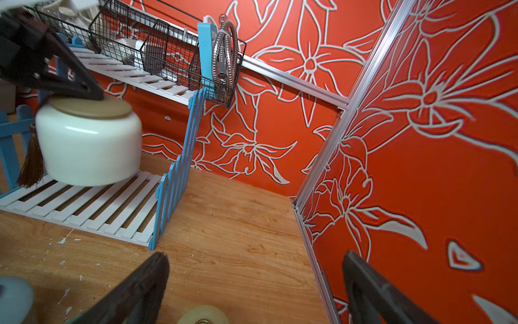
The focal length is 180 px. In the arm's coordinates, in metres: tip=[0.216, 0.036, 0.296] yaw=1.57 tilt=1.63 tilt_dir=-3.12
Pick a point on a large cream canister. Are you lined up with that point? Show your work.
Large cream canister: at (89, 145)
Going straight down, the gripper lands: below the image
Offset right in the image ≈ -0.232 m
Offset up in the image ≈ 0.184 m
Image right, in the arm's axes = (cos(yaw), sin(yaw)) = (cos(1.57), sin(1.57)) = (0.001, 1.000)
Image up, in the arm's axes = (-sin(yaw), cos(yaw)) = (-1.000, 0.001)
Move = offset right · image right + offset up · image up = -0.232 · (0.001, 1.000) + 0.184 · (-1.000, 0.001) = (-0.184, -0.232) m
Goal = tip + move = (0.216, 0.036) + (-0.184, -0.232) = (0.032, -0.196) m
Length of the move = √((-0.184)² + (-0.232)²) = 0.296 m
Lined up (within 0.02 m)? 0.296 ≥ 0.02, so no
